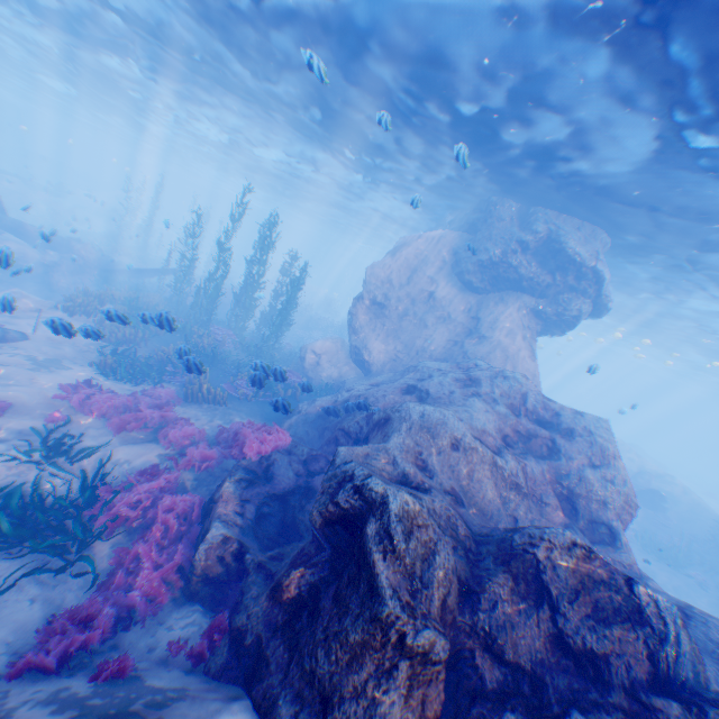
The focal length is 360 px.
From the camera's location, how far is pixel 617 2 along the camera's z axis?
6.64 m

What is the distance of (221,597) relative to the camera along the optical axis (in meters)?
6.24

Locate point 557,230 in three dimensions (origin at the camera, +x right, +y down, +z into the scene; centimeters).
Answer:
(857, -556, 1554)

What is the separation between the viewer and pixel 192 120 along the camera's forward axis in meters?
26.3

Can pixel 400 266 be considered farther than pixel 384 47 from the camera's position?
Yes

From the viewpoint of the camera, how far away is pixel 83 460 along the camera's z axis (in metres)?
8.46

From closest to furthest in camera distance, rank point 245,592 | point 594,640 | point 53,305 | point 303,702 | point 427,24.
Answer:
1. point 303,702
2. point 594,640
3. point 245,592
4. point 427,24
5. point 53,305

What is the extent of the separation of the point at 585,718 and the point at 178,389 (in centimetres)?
1386

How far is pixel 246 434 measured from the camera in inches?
333

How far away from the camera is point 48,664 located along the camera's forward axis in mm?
4184

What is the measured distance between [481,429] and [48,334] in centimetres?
1587

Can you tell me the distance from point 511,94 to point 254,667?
13742mm

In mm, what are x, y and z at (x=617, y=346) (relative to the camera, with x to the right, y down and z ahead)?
(36173, -1813, 50438)

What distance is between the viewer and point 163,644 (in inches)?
206

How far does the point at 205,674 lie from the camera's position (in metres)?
4.59

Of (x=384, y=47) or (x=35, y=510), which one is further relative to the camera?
(x=384, y=47)

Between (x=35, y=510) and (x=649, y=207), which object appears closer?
(x=35, y=510)

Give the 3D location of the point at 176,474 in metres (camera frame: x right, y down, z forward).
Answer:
(-4.13, 2.60, 8.12)

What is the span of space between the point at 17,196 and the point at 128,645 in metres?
42.8

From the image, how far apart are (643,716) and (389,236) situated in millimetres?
39764

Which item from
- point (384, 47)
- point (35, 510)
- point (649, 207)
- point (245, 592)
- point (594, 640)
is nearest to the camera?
point (594, 640)

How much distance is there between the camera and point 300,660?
12.9ft

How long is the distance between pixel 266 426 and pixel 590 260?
585 inches
